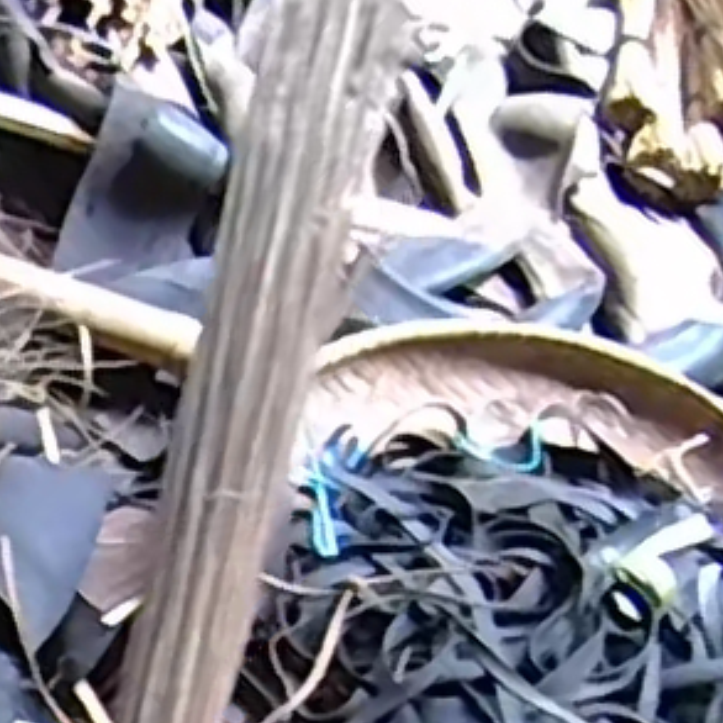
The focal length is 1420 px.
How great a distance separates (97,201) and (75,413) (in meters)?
0.196

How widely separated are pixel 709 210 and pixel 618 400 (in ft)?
1.219

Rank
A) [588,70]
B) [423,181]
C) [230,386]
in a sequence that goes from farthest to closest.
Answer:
[588,70]
[423,181]
[230,386]

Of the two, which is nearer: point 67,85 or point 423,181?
point 67,85

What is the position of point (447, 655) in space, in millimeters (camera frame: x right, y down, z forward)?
(56, 193, 932)

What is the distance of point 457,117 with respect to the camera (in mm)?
1377

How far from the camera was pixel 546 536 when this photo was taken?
3.317ft

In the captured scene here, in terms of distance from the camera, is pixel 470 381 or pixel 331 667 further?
pixel 470 381

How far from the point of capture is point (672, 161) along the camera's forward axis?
1.436 meters

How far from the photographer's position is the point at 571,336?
3.771 ft

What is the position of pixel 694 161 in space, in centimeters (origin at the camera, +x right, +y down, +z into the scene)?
(32.0, -19.1, 144.0)

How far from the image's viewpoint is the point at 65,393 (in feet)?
3.536

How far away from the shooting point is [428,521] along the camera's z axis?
100.8 centimetres

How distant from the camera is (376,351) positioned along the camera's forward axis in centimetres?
109.3

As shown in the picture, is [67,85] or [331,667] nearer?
[331,667]

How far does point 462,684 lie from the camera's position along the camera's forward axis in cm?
92.4

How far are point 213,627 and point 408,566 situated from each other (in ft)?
1.663

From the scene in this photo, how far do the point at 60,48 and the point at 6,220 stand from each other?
15.1 cm

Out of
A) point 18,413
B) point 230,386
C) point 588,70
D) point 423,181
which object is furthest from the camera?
point 588,70

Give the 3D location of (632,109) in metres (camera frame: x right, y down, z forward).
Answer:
(0.265, -0.247, 1.467)

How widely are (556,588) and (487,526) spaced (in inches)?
2.56

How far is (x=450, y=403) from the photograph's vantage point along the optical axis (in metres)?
1.113

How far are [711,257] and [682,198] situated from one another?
70mm
